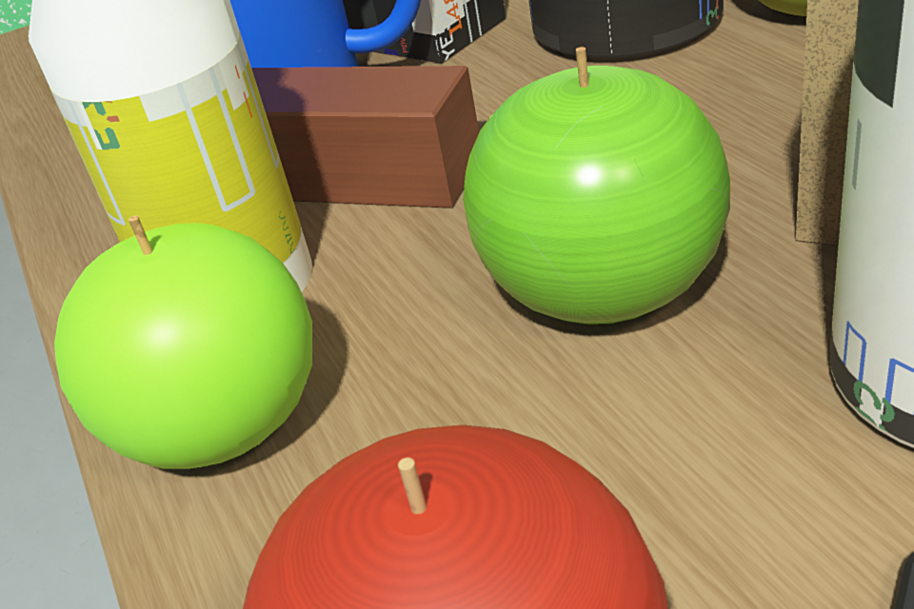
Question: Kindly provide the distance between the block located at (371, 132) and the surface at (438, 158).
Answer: They're about 2.5 cm apart.

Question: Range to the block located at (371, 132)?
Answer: Maybe 34.7 cm.

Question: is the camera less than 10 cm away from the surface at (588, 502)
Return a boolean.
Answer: False

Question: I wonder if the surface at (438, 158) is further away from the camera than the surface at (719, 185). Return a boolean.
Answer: True

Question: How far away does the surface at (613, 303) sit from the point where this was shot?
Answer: Maybe 26.5 cm.

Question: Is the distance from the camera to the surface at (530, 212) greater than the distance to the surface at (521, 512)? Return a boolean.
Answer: True

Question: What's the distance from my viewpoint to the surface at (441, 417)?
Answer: The depth is 27.5 cm.

